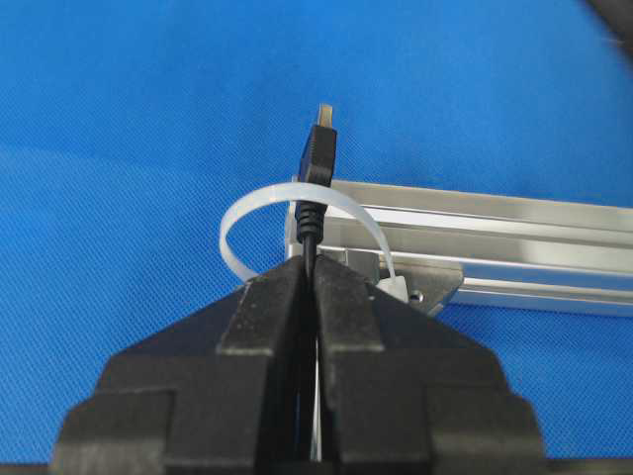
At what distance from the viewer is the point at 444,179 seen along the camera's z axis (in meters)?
0.26

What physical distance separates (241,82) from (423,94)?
0.08 metres

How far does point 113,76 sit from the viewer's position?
273 millimetres

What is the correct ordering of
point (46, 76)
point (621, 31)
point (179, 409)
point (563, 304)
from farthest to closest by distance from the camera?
point (621, 31), point (46, 76), point (563, 304), point (179, 409)

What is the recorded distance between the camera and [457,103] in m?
0.29

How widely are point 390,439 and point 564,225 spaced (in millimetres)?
163

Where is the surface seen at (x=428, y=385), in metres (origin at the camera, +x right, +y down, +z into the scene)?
(0.015, 0.018, 0.084)

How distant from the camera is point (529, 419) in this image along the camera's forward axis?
8.0cm

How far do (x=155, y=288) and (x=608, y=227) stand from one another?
0.513 feet

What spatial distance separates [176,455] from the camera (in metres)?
0.08

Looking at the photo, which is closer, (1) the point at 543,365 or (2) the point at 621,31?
(1) the point at 543,365

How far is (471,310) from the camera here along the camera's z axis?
0.23 m

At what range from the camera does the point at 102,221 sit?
0.761 ft

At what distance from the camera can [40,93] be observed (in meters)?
0.26

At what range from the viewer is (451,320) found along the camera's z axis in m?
0.23

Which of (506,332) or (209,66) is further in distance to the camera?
(209,66)

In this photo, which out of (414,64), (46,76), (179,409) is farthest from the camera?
(414,64)

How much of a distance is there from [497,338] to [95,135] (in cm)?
17.1

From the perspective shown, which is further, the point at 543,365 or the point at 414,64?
the point at 414,64

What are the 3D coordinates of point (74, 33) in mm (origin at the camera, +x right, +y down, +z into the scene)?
(-106, -95, 285)

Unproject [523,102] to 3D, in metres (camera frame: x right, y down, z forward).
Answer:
(0.097, -0.066, 0.296)

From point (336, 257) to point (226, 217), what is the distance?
2.43 inches
